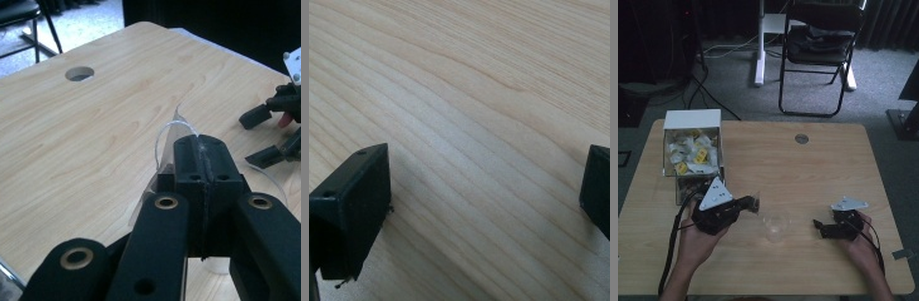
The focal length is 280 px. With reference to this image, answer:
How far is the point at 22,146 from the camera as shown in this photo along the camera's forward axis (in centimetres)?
37.2

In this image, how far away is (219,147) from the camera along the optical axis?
10.9cm

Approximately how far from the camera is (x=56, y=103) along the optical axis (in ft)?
1.425

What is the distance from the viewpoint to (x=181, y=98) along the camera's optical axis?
0.440 meters

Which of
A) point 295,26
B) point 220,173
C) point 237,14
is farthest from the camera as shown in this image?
point 237,14

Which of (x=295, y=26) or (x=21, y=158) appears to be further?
(x=295, y=26)

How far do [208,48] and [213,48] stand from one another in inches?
0.42

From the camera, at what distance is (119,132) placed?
38.8 centimetres

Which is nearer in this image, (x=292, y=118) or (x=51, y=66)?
(x=292, y=118)

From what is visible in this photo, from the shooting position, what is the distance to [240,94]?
0.447m

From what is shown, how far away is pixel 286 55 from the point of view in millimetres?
287

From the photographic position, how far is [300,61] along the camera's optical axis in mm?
275

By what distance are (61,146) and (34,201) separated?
0.084 m

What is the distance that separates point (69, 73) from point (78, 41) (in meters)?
1.428

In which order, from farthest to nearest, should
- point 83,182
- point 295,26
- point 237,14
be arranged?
1. point 237,14
2. point 295,26
3. point 83,182

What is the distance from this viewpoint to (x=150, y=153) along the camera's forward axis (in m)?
0.361

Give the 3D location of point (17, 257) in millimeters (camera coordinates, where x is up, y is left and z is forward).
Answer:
(-102, 127, 272)

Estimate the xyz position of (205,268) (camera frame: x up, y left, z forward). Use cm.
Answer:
(-11.2, -5.2, 25.8)

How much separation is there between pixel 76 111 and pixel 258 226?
39.0 centimetres

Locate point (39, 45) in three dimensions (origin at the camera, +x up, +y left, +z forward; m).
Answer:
(0.615, 0.640, 1.652)

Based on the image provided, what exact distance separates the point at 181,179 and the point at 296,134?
26.5 cm

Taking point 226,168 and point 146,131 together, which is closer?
point 226,168

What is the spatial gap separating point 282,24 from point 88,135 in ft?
3.271
